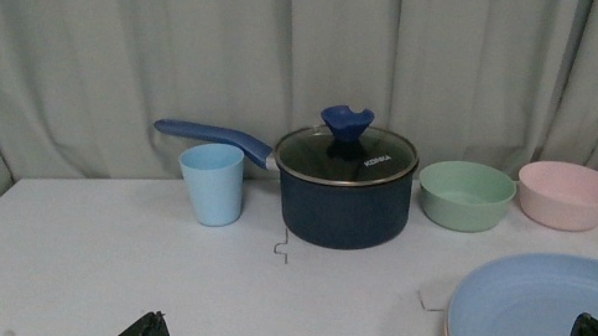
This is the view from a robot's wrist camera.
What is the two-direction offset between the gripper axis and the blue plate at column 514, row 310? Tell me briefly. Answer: Shift 7.0 inches right and 9.4 inches down.
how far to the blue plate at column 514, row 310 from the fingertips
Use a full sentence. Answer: The distance separating the blue plate from the fingertips is 15.9 inches.
